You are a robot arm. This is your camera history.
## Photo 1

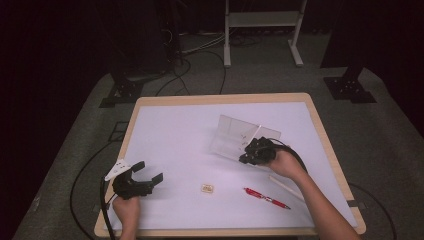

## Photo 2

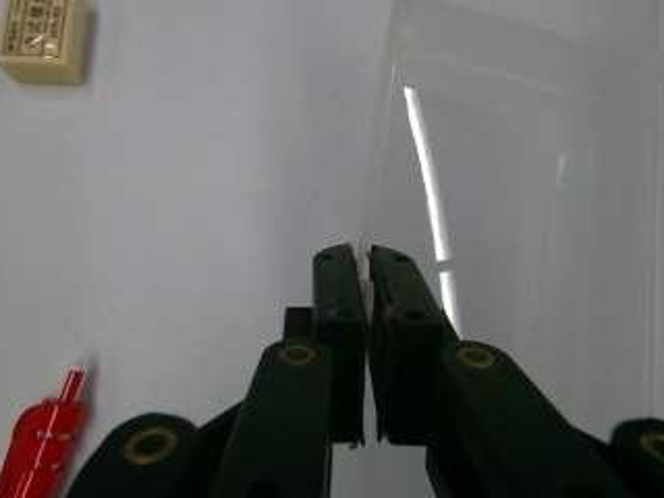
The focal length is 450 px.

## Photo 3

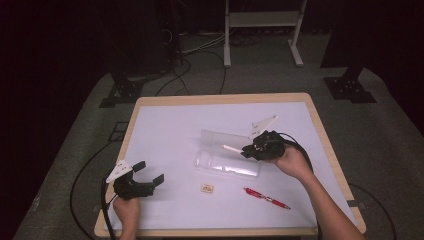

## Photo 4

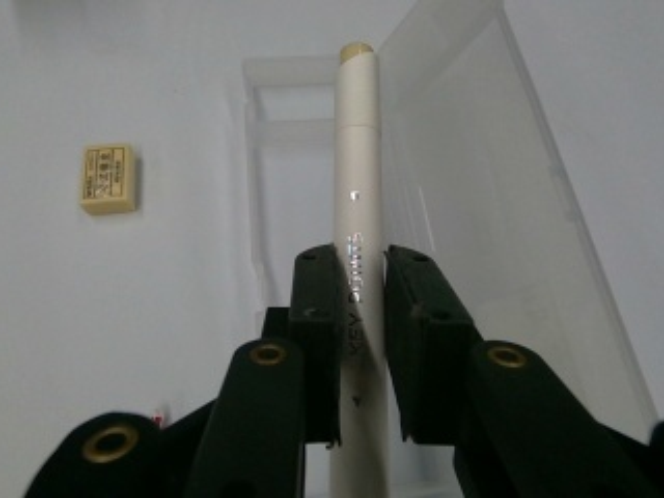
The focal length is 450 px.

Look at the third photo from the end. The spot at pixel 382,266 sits 76 millimeters from the camera.
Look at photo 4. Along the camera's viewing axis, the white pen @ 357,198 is 92 millimeters out.
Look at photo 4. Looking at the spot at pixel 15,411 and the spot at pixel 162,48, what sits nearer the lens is the spot at pixel 15,411.
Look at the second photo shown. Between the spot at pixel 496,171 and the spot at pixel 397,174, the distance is 26 millimeters.
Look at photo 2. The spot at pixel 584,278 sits 112 millimeters from the camera.
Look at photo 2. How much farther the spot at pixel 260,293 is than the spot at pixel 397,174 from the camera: 40 millimeters.
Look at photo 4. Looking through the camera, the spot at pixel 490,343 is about 70 millimeters away.
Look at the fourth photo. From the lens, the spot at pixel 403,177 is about 235 millimeters away.
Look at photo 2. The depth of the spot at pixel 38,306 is 137 millimeters.
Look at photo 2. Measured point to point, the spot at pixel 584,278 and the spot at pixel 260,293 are 93 millimeters apart.
